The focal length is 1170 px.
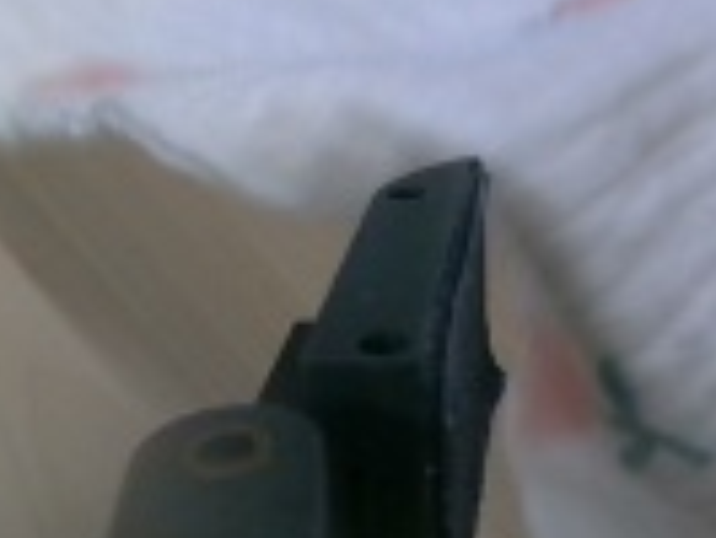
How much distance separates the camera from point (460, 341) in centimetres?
8.2

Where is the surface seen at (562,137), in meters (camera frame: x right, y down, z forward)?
(0.024, -0.015, 0.132)

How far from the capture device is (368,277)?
8.5 centimetres

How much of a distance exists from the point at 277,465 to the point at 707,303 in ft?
0.216

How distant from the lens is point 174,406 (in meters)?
0.183

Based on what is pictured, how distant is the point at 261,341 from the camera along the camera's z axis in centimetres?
18.3

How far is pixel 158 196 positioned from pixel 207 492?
14.0cm

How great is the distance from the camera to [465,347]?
3.29 inches

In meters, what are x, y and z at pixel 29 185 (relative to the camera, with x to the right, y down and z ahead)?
(-0.055, -0.015, 0.215)

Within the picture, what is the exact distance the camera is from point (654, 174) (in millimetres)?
128

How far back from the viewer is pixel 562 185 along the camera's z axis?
0.130 metres

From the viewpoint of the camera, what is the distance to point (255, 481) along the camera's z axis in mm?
68

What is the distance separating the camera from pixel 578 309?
12.8 centimetres

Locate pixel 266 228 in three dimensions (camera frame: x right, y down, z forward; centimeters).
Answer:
(-1.4, -0.7, 19.3)
